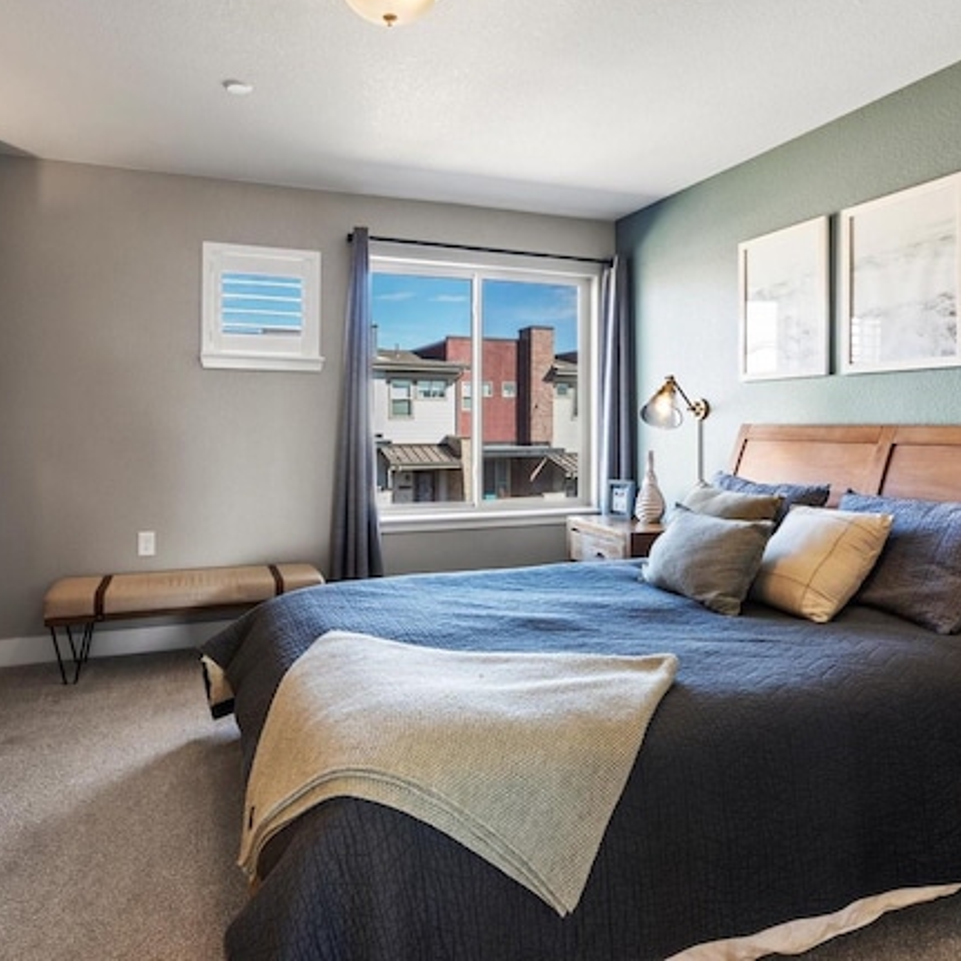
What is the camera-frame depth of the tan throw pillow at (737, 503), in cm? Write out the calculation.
Edges: (684, 498), (781, 511)
Real size across the line of sight ≈ 37.4 cm
Apparent size = √((781 − 684)² + (511 − 498)²) = 98 px
Focal length ≈ 720 px
Depth = focal length × real size / apparent size = 720 × 37.4 / 98 = 274.8 cm
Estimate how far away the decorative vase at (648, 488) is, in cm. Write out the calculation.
Edges: (654, 452), (637, 521)
Real size across the line of sight ≈ 37.7 cm
Apparent size = √((654 − 637)² + (521 − 452)²) = 71 px
Depth = focal length × real size / apparent size = 720 × 37.7 / 71 = 382.3 cm
